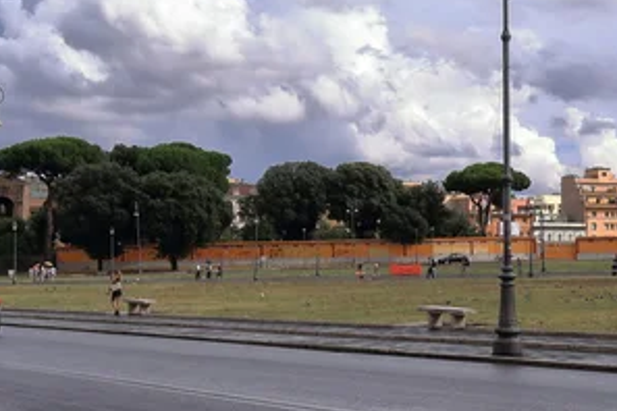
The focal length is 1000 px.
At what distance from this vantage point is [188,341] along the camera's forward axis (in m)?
22.8

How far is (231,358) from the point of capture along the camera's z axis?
1791 centimetres

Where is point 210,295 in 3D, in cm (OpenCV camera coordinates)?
(-465, 430, 4721)

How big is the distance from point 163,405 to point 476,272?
65175 millimetres

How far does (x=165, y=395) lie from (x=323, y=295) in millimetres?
31882

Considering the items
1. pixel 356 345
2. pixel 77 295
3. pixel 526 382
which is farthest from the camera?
pixel 77 295

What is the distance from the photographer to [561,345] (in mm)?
19546

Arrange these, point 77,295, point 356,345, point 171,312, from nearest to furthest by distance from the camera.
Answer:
1. point 356,345
2. point 171,312
3. point 77,295

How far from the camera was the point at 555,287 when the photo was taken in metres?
45.5

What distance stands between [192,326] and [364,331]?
542cm

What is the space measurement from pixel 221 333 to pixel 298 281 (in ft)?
132

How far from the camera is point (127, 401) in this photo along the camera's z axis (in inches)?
449

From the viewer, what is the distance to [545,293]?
130ft

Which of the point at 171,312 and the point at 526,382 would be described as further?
the point at 171,312

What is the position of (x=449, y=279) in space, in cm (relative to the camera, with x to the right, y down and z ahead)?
(898, 473, 6403)

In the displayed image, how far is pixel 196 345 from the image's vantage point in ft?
70.2

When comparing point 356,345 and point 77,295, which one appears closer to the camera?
point 356,345

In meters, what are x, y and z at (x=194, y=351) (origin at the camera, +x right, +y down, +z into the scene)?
(-2.24, 2.87, 19.42)

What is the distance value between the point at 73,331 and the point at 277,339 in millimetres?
7581

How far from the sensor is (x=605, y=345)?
19.1 m

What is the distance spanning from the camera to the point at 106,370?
1519cm

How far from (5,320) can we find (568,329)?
18.7 meters
